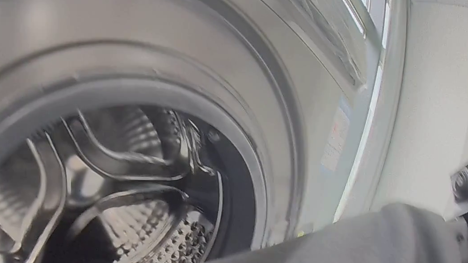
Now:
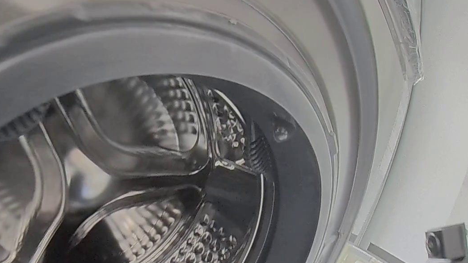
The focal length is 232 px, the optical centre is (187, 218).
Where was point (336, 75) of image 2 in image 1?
[255, 90]
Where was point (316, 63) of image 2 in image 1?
[233, 85]
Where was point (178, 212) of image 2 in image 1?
[163, 212]
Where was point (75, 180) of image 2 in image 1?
[74, 181]
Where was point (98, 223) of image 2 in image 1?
[92, 220]
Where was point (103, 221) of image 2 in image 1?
[96, 218]
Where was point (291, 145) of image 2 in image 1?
[224, 143]
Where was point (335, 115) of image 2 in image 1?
[260, 120]
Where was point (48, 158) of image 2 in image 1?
[52, 163]
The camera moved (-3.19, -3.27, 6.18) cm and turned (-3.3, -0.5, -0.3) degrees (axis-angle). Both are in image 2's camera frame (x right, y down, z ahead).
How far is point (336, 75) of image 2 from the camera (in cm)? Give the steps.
Same point in image 1: (255, 90)
Lens distortion: too large to triangulate
Depth: about 11.6 cm
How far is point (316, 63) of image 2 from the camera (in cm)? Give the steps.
Same point in image 1: (233, 85)
Lens distortion: too large to triangulate
Depth: about 10.4 cm
